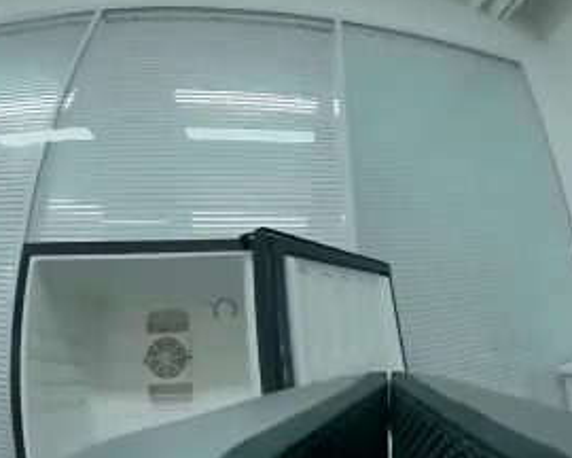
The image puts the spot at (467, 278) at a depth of 100.1 centimetres.
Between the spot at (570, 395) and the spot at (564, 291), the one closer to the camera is the spot at (570, 395).
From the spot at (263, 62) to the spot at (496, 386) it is 152.4 centimetres.
